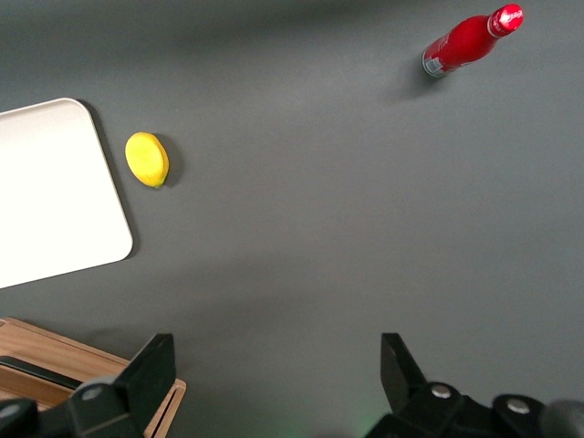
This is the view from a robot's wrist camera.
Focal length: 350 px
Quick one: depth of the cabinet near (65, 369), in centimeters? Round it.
55 cm
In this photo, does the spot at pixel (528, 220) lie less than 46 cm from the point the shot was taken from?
no
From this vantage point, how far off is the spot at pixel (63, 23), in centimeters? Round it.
52 cm
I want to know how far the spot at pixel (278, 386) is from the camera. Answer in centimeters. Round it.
66 cm
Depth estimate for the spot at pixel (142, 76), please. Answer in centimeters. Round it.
54 cm
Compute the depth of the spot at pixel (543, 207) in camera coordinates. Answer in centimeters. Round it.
61 cm
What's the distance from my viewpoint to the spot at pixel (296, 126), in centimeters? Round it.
56 cm
